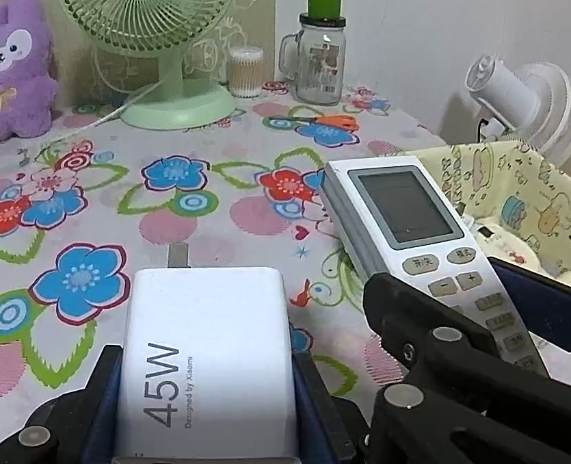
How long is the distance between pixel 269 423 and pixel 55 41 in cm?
67.2

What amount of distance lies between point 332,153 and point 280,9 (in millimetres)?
334

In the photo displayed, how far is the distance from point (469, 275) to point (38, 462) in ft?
0.434

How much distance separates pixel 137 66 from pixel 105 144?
0.206 metres

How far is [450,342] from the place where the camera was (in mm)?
86

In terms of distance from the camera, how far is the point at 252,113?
59.5 cm

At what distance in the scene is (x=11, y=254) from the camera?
0.321 metres

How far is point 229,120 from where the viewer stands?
57.3cm

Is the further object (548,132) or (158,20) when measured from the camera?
(548,132)

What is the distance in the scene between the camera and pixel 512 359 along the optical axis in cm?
11.4

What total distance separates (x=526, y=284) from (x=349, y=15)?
722 millimetres

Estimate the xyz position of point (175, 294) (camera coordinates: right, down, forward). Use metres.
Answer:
(-0.030, 0.017, 0.111)

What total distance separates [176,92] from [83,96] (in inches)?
7.23

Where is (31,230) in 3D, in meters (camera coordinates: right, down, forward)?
(-0.243, -0.003, 0.352)

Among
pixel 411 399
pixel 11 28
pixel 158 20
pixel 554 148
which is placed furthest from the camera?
pixel 554 148

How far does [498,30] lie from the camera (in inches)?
33.42

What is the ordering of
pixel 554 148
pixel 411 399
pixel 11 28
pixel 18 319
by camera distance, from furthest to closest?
1. pixel 554 148
2. pixel 11 28
3. pixel 18 319
4. pixel 411 399

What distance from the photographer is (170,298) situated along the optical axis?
0.362ft

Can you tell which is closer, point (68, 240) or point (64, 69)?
point (68, 240)

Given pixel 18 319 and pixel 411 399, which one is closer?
pixel 411 399

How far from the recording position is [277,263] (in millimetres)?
344

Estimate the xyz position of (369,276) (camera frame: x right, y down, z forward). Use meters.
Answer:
(0.029, 0.015, 0.143)

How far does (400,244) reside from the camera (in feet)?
0.450
